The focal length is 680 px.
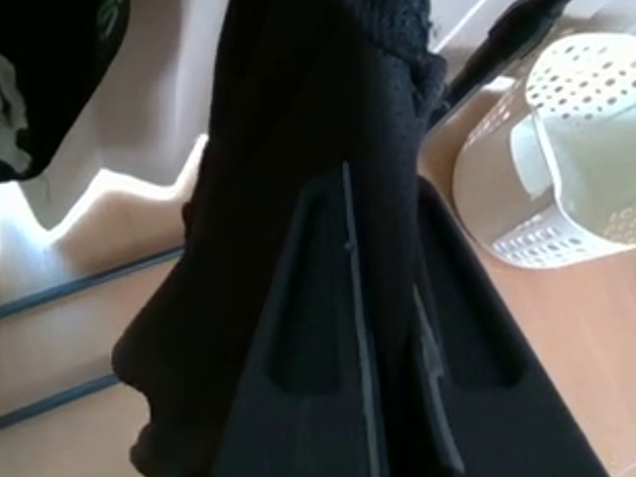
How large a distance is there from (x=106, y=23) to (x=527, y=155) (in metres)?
0.772

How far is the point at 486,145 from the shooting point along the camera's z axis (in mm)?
1200

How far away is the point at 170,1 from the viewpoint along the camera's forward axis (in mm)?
652

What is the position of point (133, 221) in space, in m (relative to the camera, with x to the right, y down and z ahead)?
(-0.331, -0.031, 1.202)

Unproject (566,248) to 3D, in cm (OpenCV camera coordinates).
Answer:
(43.0, 1.7, 116.2)

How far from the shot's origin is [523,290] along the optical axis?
134.9 cm

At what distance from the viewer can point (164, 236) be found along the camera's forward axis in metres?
1.208

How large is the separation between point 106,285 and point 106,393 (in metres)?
0.181

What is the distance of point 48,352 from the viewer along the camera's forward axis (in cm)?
111.2

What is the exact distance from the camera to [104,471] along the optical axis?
3.526ft

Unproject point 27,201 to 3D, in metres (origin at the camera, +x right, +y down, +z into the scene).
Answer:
(-0.456, -0.060, 1.053)

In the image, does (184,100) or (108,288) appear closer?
(184,100)

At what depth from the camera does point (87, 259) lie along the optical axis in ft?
3.829

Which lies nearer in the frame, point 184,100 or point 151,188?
point 184,100

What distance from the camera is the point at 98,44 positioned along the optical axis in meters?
0.517

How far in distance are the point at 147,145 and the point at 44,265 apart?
29.0 centimetres

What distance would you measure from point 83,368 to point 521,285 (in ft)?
2.746

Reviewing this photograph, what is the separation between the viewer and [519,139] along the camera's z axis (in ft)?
3.611

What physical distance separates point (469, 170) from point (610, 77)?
1.050 feet

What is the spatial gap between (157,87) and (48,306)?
1.590 ft
